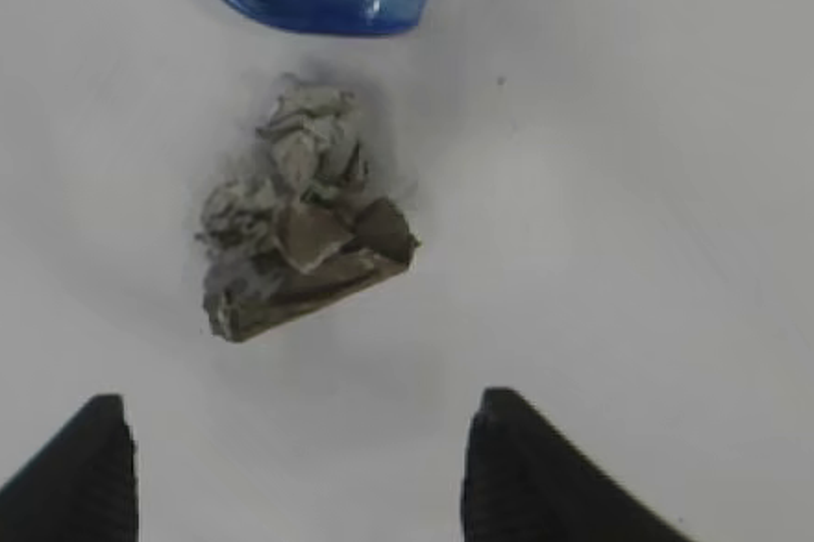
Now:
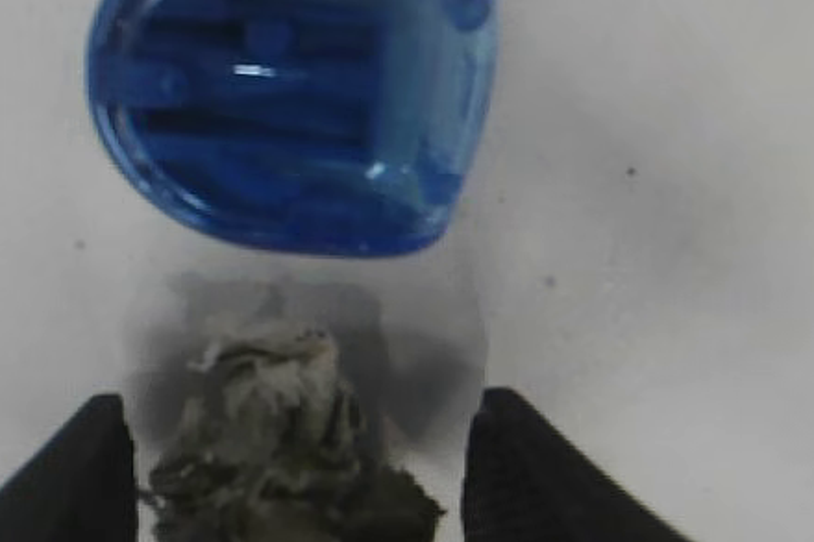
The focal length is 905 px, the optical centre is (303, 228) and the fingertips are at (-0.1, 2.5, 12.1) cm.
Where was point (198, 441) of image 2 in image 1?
[247, 190]
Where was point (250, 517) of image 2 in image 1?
[291, 217]
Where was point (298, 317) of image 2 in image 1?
[330, 85]
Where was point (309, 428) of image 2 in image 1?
[335, 165]
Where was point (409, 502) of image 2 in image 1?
[399, 219]
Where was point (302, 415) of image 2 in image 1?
[330, 155]
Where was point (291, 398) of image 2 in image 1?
[325, 141]
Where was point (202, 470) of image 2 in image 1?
[245, 213]
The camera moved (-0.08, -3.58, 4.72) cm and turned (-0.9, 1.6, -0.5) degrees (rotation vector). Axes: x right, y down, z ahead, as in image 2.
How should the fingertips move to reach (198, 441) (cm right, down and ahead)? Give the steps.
In image 1: (247, 190)
Lens distortion: small
Corrected for the turn = (247, 190) rotated by (0.9, -1.6, 0.5) degrees = (222, 175)
Shift in y = 175 − 441 = -266 px
Pixels from centre = 175 − 228 = -53 px
Depth = (focal length × move down − pixels from centre × move ahead) ÷ shift = (905 × (-3.58) − (-53) × 4.72) ÷ (-266) = (-3239.9 − (-250.16)) ÷ (-266) = -2989.74 ÷ (-266) = 11.2 cm
Right of the camera = (x − centre x) × depth ÷ focal length = (198 − 303) × 11.2 ÷ 905 = -1.3 cm
Down from the camera = (y − centre y) × depth ÷ focal length = (441 − 228) × 11.2 ÷ 905 = 2.6 cm
From the fingertips = (right, down, depth) − fingertips = (-1.3, 2.6, 11.2) − (-0.1, 2.5, 12.1) = (-1.2, 0.1, -0.9) cm
Between the fingers? yes
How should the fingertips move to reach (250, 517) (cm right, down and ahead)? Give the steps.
In image 1: (291, 217)
Lens distortion: small
Corrected for the turn = (291, 217) rotated by (0.9, -1.6, 0.5) degrees = (266, 203)
Shift in y = 203 − 517 = -314 px
Pixels from centre = 203 − 228 = -25 px
Depth = (focal length × move down − pixels from centre × move ahead) ÷ shift = (905 × (-3.58) − (-25) × 4.72) ÷ (-314) = (-3239.9 − (-118)) ÷ (-314) = -3121.9 ÷ (-314) = 9.9 cm
Right of the camera = (x − centre x) × depth ÷ focal length = (250 − 303) × 9.9 ÷ 905 = -0.6 cm
Down from the camera = (y − centre y) × depth ÷ focal length = (517 − 228) × 9.9 ÷ 905 = 3.2 cm
From the fingertips = (right, down, depth) − fingertips = (-0.6, 3.2, 9.9) − (-0.1, 2.5, 12.1) = (-0.5, 0.7, -2.2) cm
Between the fingers? yes
